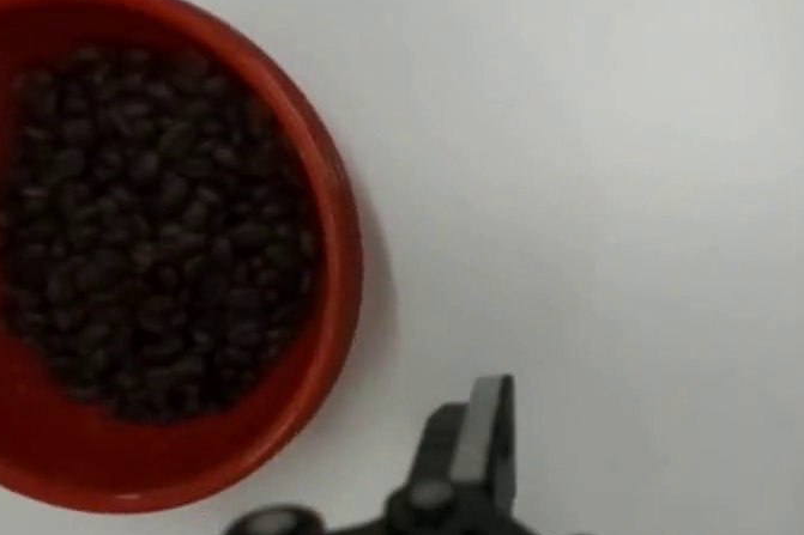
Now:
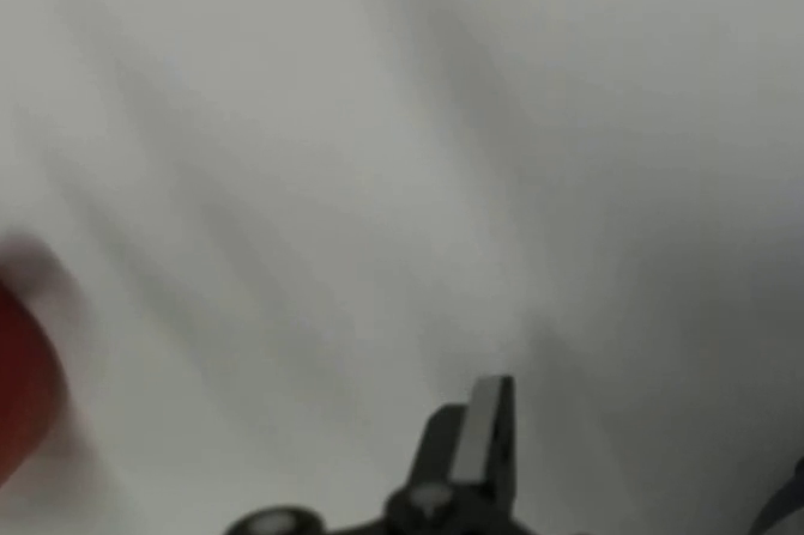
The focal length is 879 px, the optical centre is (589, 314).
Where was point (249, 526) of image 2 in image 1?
on the gripper
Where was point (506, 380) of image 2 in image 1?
on the gripper
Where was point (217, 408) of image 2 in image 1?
out of view
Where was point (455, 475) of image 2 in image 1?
on the gripper
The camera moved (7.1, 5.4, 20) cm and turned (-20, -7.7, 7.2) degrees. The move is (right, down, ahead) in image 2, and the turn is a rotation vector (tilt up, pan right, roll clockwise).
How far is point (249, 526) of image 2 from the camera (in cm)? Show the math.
Same point in image 1: it moves with the camera, so can't triangulate
Depth ≈ 10.6 cm
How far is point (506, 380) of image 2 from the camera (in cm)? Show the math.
Same point in image 1: it moves with the camera, so can't triangulate
Depth ≈ 15.0 cm
